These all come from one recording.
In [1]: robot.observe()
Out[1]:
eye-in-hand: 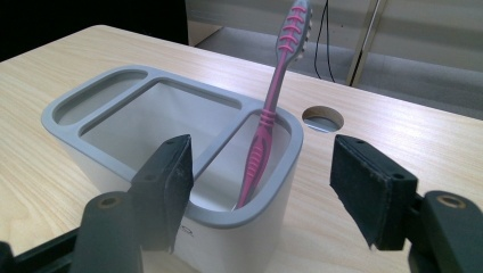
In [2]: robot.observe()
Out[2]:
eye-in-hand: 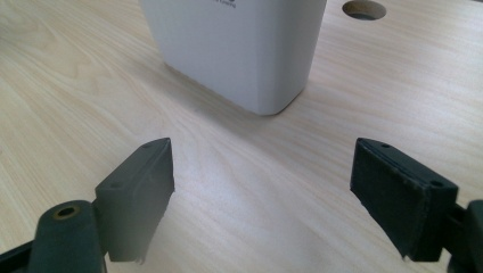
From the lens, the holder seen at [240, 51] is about 6 inches away.
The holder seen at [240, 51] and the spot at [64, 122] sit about 7 inches from each other.
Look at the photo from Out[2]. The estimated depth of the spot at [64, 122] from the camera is 8 inches.
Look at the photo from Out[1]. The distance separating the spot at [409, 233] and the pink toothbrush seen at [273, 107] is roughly 3 inches.
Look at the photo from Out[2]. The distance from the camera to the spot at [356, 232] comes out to 6 inches.
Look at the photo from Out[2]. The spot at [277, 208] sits 6 inches from the camera.
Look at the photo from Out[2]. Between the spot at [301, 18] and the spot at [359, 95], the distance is 4 inches.
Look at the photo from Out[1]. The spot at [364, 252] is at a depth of 8 inches.
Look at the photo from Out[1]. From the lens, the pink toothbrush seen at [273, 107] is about 5 inches away.
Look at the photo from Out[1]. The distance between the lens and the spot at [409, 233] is 3 inches.
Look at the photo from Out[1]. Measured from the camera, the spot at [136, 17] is 57 inches away.
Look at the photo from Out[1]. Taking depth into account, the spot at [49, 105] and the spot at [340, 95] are 12 inches apart.
